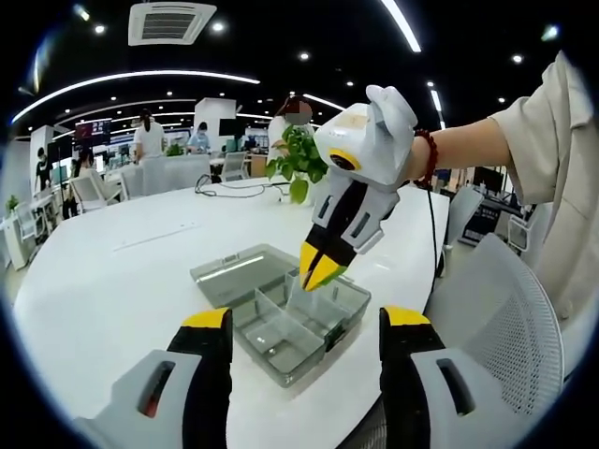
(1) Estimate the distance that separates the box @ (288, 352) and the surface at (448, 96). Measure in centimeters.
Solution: 553 cm
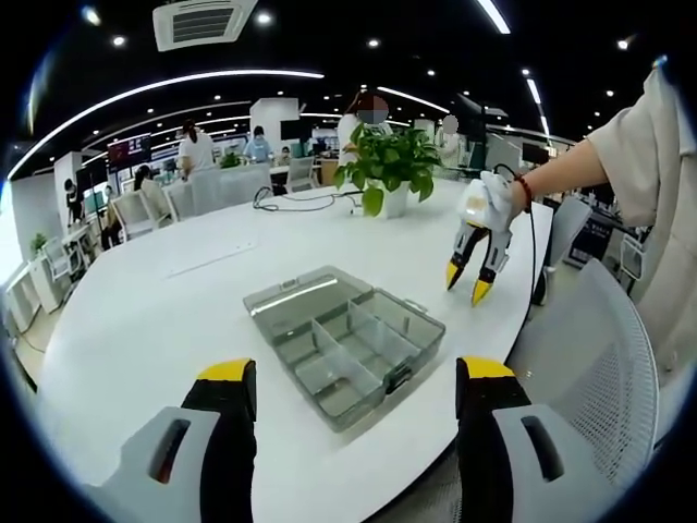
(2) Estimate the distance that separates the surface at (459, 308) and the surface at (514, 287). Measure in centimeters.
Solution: 16 cm
